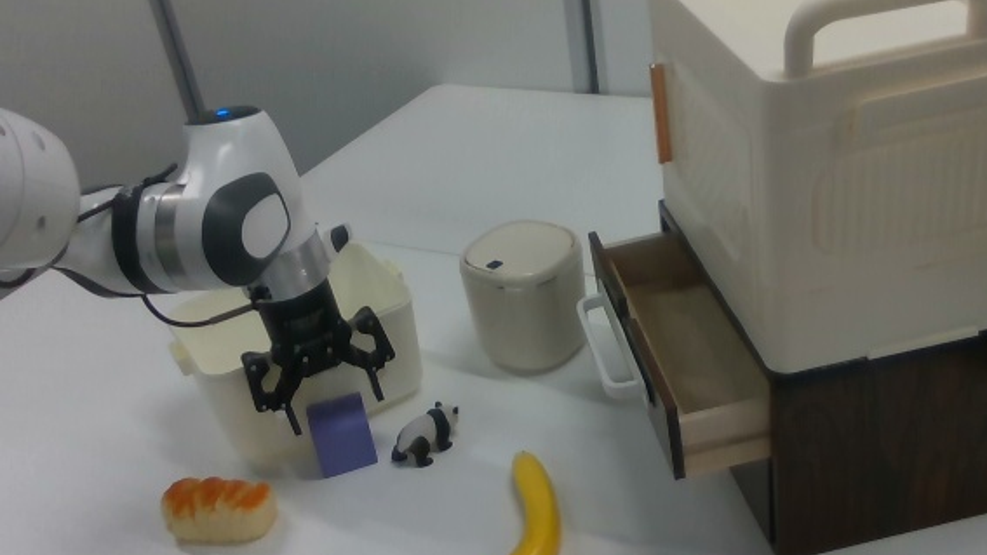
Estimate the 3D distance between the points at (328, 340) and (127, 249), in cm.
24.2
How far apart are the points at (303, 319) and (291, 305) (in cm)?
1.9
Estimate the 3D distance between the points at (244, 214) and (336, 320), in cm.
20.1
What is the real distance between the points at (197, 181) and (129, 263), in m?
0.091
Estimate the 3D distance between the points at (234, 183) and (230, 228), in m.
0.048
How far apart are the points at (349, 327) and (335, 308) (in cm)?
3.4
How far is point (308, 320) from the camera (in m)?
1.038
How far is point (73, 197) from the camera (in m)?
0.706
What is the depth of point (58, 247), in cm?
71.1
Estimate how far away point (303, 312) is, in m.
1.031
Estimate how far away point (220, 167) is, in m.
0.907
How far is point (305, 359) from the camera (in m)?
1.073
